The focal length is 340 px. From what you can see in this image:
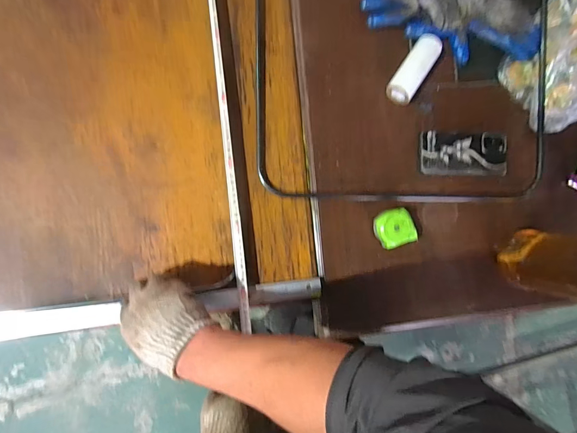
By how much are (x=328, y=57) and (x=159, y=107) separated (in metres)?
0.281

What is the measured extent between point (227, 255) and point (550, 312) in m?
1.533

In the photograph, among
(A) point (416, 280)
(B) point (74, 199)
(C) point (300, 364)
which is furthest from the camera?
(A) point (416, 280)

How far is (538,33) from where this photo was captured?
58.3 cm

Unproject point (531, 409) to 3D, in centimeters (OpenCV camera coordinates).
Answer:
(102.7, 81.8, 146.7)

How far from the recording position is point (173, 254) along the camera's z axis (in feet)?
1.710

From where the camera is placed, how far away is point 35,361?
1195 mm

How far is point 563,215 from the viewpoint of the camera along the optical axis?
0.615m

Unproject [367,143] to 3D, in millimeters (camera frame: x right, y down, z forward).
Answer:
(129, -120, 559)

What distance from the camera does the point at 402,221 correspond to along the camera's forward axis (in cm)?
53.6

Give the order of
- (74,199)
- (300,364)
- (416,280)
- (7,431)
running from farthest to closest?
(7,431)
(416,280)
(74,199)
(300,364)

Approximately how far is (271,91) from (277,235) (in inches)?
9.10

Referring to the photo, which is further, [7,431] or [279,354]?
[7,431]

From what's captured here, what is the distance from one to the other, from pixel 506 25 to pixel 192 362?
28.15 inches

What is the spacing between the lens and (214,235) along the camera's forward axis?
533 millimetres

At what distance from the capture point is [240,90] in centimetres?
54.0

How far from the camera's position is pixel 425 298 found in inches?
22.94

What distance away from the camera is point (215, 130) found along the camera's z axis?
53.1cm

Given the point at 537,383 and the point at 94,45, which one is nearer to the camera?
the point at 94,45

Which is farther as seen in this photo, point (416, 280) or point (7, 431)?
point (7, 431)

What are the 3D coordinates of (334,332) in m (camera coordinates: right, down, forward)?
(0.074, 0.191, 0.559)

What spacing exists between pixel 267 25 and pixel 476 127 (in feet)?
1.278

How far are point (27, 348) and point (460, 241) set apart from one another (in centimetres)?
142.7
